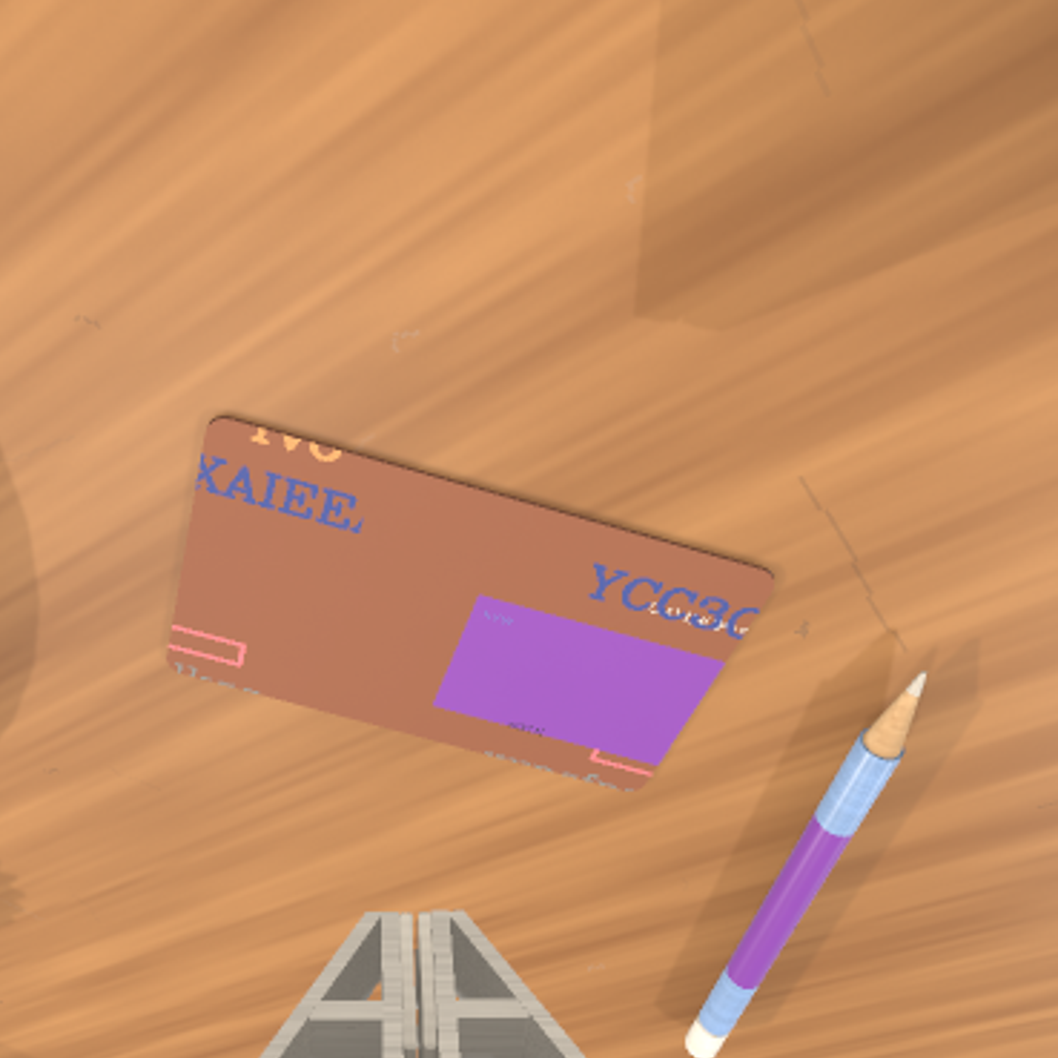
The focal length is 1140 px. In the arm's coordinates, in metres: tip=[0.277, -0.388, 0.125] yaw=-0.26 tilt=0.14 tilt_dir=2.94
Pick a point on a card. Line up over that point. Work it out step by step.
Card: pixel (448, 606)
Going straight down, the gripper lands at: (458, 569)
Gap right in the image ~ -0.001 m
Gap up in the image ~ -0.008 m
Image right, in the arm's axes = (cos(yaw), sin(yaw)) = (cos(-0.26), sin(-0.26)) = (0.966, -0.257)
Image up, in the arm's axes = (-sin(yaw), cos(yaw)) = (0.257, 0.966)
Move = gap right * image right + gap up * image up = -0.001 * (0.966, -0.257) + (-0.008) * (0.257, 0.966) = (-0.003, -0.007) m
Target = tip + move = (0.277, -0.388) + (-0.003, -0.007) = (0.274, -0.395) m
Length of the move = sqrt((-0.003)**2 + (-0.007)**2) = 0.008 m
Lined up before moving (within 0.02 m)? 0.008 < 0.02, so yes
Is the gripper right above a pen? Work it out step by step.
Pen: pixel (807, 870)
Going straight down, the gripper lands at: (458, 569)
Gap right in the image ~ 0.065 m
Gap up in the image ~ -0.057 m
Image right, in the arm's axes = (cos(yaw), sin(yaw)) = (cos(-0.26), sin(-0.26)) = (0.966, -0.257)
Image up, in the arm's axes = (-sin(yaw), cos(yaw)) = (0.257, 0.966)
Move = gap right * image right + gap up * image up = 0.065 * (0.966, -0.257) + (-0.057) * (0.257, 0.966) = (0.048, -0.072) m
Target = tip + move = (0.277, -0.388) + (0.048, -0.072) = (0.325, -0.460) m
Length of the move = sqrt(0.048**2 + (-0.072)**2) = 0.087 m
Lined up (within 0.02 m)? 0.087 >= 0.02, so no
